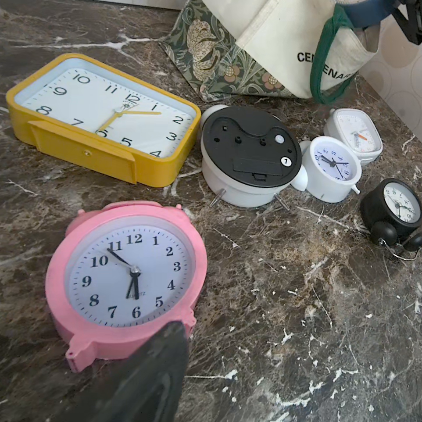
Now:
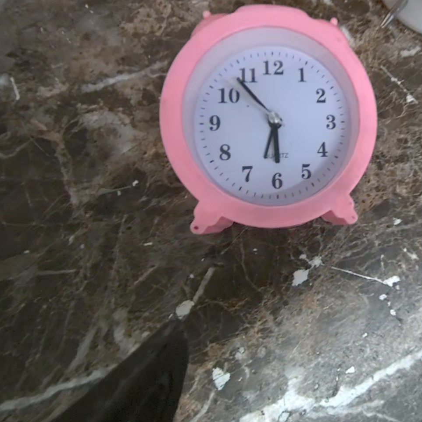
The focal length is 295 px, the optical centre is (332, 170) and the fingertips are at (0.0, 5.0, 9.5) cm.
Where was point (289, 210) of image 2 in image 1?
[146, 326]
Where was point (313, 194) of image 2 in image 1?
[164, 313]
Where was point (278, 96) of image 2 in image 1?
[138, 255]
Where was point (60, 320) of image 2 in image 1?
out of view
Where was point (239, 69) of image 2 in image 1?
[108, 243]
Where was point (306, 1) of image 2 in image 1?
[159, 196]
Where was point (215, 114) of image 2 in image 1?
[87, 275]
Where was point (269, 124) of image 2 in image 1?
[130, 274]
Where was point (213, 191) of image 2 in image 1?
[87, 325]
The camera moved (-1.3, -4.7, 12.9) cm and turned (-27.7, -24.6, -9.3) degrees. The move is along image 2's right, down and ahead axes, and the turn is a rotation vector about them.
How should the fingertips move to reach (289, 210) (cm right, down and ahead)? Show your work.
Same point in image 1: (146, 326)
Lens distortion: small, but non-square pixels can throw off triangulation
Estimated depth: about 13.7 cm
Right of the camera: about -2.0 cm
Down from the camera: about 1.7 cm
From the fingertips = (right, down, depth) - fingertips = (-2.0, 1.7, 13.7) - (0.0, 5.0, 9.5) = (-2.0, -3.3, 4.2) cm
Would closing now pinch that exact spot? no
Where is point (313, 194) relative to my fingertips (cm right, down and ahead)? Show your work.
Same point in image 1: (164, 313)
Lens distortion: small, but non-square pixels can throw off triangulation
Estimated depth: about 15.0 cm
Right of the camera = (x - centre x) * depth / focal length = (313 - 332) * 15.0 / 295 = -1.0 cm
Down from the camera = (y - centre y) * depth / focal length = (194 - 170) * 15.0 / 295 = 1.2 cm
From the fingertips = (right, down, depth) - fingertips = (-1.0, 1.2, 15.0) - (0.0, 5.0, 9.5) = (-1.0, -3.8, 5.5) cm
Would closing now pinch that exact spot? no
